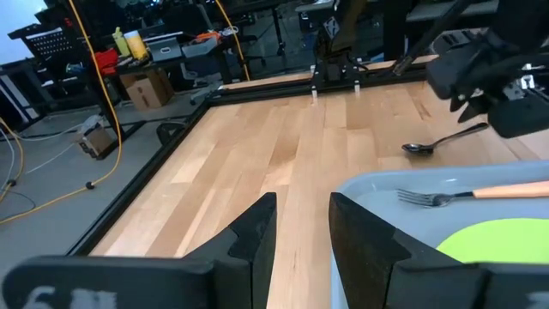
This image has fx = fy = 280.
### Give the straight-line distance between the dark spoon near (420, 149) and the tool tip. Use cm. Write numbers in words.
forty-one centimetres

